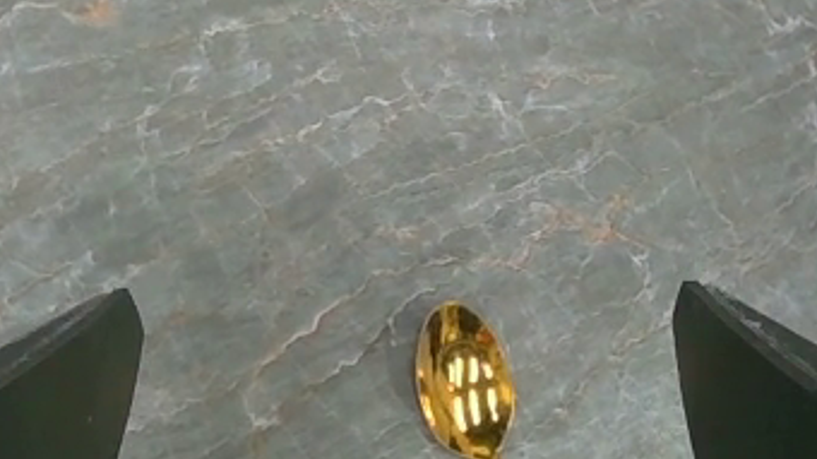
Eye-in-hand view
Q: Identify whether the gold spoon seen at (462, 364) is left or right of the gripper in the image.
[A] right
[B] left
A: [A] right
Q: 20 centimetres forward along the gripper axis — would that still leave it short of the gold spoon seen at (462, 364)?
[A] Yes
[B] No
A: [B] No
